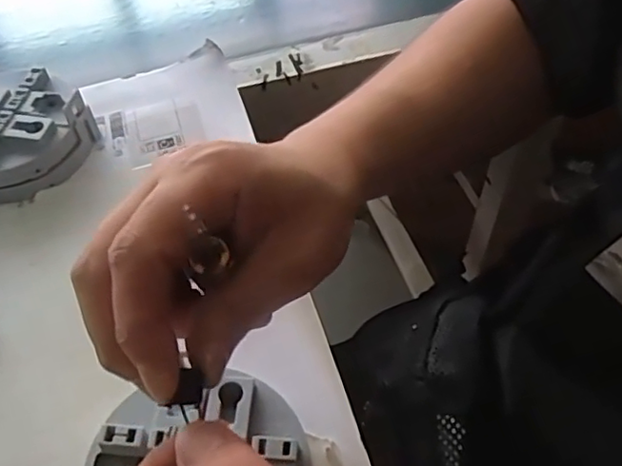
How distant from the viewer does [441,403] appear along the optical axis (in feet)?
1.210

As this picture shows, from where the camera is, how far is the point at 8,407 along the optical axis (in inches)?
12.16

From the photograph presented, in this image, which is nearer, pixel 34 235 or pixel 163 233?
pixel 163 233

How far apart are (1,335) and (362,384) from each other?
9.01 inches

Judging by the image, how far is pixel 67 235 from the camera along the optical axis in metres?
0.379

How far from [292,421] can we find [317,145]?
13.3cm

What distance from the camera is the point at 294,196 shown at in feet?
0.730

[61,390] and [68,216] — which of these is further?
[68,216]

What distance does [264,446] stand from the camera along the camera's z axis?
0.899ft

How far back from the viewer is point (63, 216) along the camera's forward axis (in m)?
0.390

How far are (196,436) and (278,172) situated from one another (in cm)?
9.4

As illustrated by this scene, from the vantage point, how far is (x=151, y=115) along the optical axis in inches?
17.57

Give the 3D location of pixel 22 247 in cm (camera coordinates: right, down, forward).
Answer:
(-18.1, 0.9, 37.1)

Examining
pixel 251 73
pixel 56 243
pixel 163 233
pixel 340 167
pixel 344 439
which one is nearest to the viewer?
pixel 163 233

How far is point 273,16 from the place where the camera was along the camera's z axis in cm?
115.9

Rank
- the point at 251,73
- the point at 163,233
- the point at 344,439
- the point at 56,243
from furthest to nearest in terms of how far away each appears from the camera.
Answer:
the point at 251,73 → the point at 56,243 → the point at 344,439 → the point at 163,233

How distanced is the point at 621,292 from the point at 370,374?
0.603 ft

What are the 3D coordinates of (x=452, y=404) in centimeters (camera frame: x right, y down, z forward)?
(8.4, 10.2, 36.5)

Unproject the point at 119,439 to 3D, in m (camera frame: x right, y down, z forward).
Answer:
(-0.088, 0.096, 0.275)

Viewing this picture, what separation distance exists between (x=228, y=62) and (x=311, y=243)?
0.291 metres

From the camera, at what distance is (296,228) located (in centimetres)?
22.4

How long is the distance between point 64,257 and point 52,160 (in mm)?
72

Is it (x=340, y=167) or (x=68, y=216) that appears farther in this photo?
(x=68, y=216)
